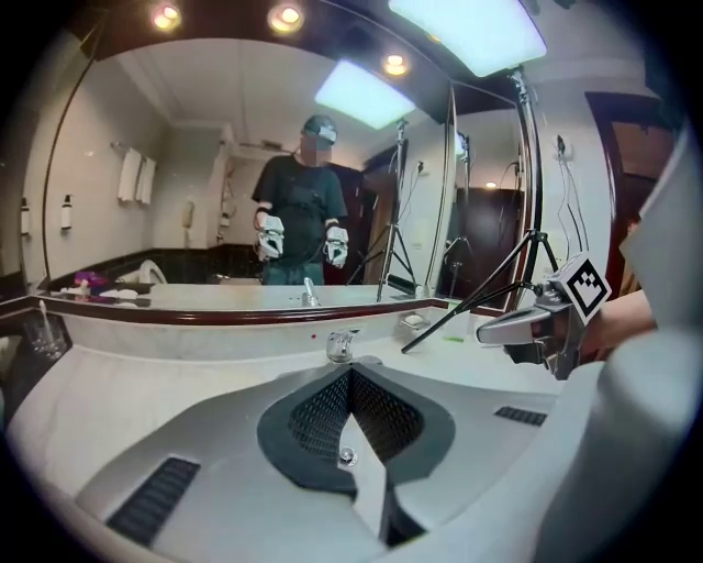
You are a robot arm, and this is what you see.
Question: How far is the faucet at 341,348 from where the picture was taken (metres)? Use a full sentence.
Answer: Seen from the camera, the faucet at 341,348 lies at a depth of 0.313 metres.

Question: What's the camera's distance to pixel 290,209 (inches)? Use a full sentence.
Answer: Pixel 290,209 appears at a camera distance of 32.5 inches.

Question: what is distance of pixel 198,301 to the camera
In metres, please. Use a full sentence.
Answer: The camera sees pixel 198,301 at a depth of 0.536 metres.

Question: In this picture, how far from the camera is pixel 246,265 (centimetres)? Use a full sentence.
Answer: The camera sees pixel 246,265 at a depth of 183.3 centimetres.

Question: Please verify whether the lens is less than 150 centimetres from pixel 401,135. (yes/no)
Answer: Yes.

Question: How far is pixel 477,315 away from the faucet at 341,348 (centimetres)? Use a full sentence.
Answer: The real-world distance between pixel 477,315 and the faucet at 341,348 is approximately 58.5 centimetres.

